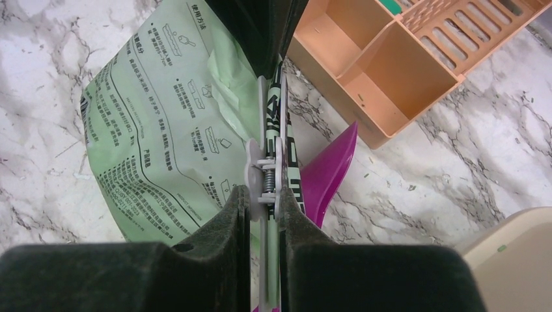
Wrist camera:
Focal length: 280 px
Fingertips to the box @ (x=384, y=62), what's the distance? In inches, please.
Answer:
roughly 9.3 inches
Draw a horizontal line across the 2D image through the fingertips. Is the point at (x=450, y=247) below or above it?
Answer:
below
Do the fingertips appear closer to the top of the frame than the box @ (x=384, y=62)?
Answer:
no
